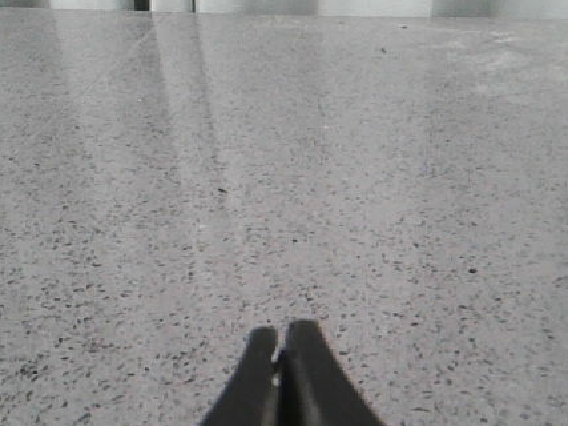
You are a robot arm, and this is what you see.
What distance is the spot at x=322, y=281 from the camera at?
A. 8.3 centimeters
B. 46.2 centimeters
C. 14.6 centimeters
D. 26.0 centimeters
D
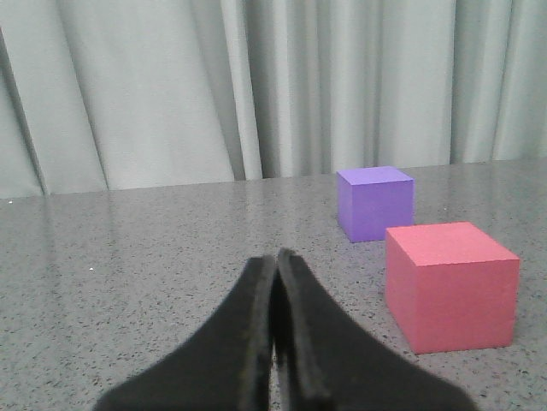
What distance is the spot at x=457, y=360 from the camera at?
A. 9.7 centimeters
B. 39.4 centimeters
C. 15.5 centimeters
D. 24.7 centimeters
D
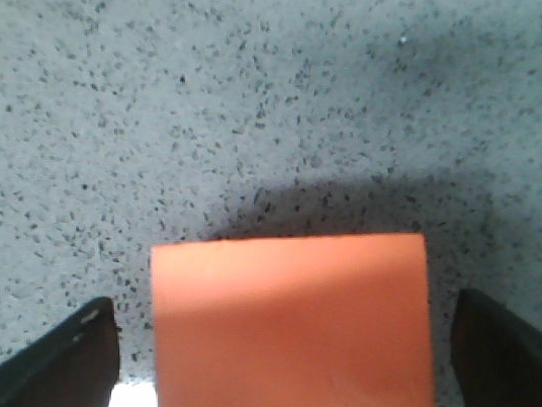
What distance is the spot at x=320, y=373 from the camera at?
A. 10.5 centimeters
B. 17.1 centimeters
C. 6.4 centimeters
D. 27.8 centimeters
A
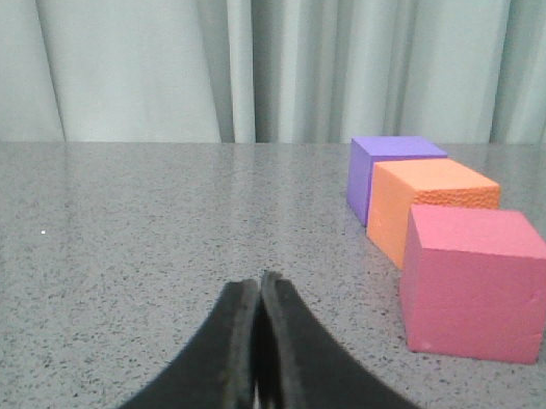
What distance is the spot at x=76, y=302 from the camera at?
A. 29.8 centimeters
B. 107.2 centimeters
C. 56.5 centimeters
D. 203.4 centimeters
A
